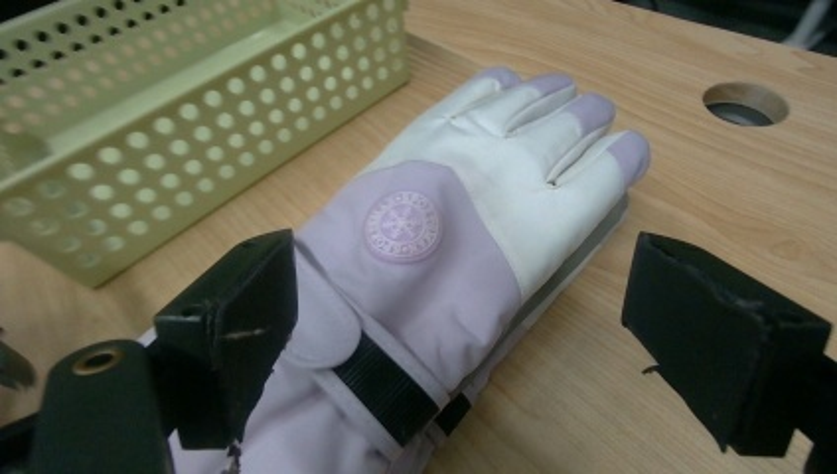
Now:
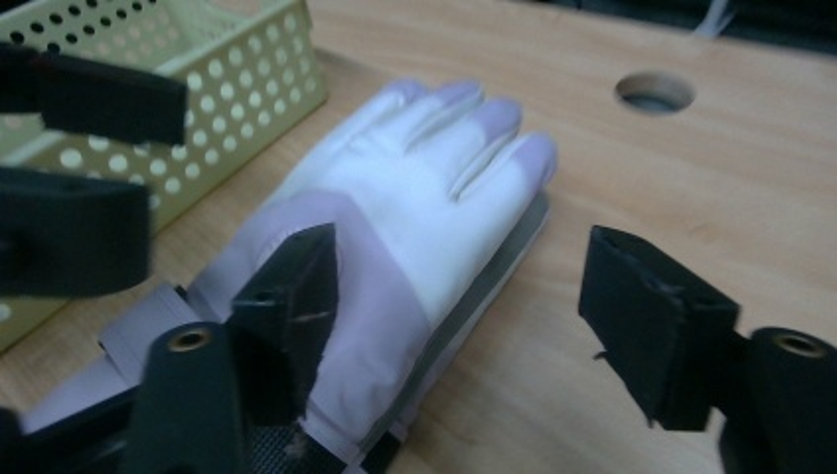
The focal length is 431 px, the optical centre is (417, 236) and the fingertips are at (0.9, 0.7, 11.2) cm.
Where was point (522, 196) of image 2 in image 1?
[616, 189]
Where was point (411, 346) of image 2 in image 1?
[503, 314]
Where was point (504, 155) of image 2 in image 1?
[599, 148]
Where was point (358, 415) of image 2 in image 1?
[451, 368]
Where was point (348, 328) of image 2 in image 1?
[445, 290]
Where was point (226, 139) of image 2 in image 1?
[316, 108]
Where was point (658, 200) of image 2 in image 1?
[740, 212]
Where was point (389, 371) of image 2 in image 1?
[482, 334]
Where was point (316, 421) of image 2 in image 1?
[417, 367]
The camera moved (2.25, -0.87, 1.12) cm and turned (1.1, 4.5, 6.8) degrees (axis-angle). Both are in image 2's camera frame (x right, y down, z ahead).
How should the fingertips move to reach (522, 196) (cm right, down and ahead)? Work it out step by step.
Same point in image 1: (616, 189)
Lens distortion: small
With the camera's turn undone = (616, 189) rotated by (-1.1, -4.5, -6.8) degrees = (570, 178)
Shift in x = 570 - 522 = 48 px
Pixels from centre = 570 - 417 = 153 px
Depth = (focal length × move right - pixels from centre × move ahead) / shift = (431 × 2.25 - 153 × 1.12) / 48 = (969.75 - 171.36) / 48 = 798.39 / 48 = 16.6 cm
Right of the camera = (x - centre x) × depth / focal length = (522 - 417) × 16.6 / 431 = 4.0 cm
Down from the camera = (y - centre y) × depth / focal length = (196 - 236) × 16.6 / 431 = -1.5 cm
Offset = (right, down, depth) - fingertips = (4.0, -1.5, 16.6) - (0.9, 0.7, 11.2) = (3.1, -2.2, 5.4) cm
Between the fingers? no
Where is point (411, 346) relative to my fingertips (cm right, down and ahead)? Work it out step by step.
Same point in image 1: (503, 314)
Lens distortion: small
With the camera's turn undone = (503, 314) rotated by (-1.1, -4.5, -6.8) degrees = (478, 313)
Shift in x = 478 - 411 = 67 px
Pixels from centre = 478 - 417 = 61 px
Depth = (focal length × move right - pixels from centre × move ahead) / shift = (431 × 2.25 - 61 × 1.12) / 67 = (969.75 - 68.32) / 67 = 901.43 / 67 = 13.5 cm
Right of the camera = (x - centre x) × depth / focal length = (411 - 417) × 13.5 / 431 = -0.2 cm
Down from the camera = (y - centre y) × depth / focal length = (346 - 236) × 13.5 / 431 = 3.4 cm
Offset = (right, down, depth) - fingertips = (-0.2, 3.4, 13.5) - (0.9, 0.7, 11.2) = (-1.1, 2.7, 2.3) cm
Between the fingers? no
